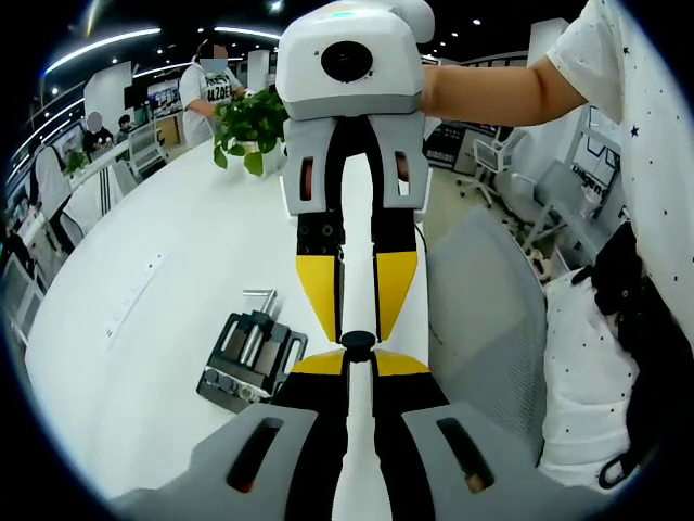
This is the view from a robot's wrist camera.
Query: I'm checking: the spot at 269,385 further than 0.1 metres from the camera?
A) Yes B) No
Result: A
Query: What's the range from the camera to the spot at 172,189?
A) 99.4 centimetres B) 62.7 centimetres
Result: B
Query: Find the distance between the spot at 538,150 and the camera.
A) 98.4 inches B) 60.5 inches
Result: B
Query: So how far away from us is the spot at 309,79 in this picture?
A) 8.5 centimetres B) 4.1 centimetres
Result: A
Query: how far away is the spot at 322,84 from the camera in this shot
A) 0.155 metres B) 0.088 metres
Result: B
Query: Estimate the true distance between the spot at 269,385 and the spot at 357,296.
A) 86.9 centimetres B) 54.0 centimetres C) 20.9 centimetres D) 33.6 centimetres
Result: C
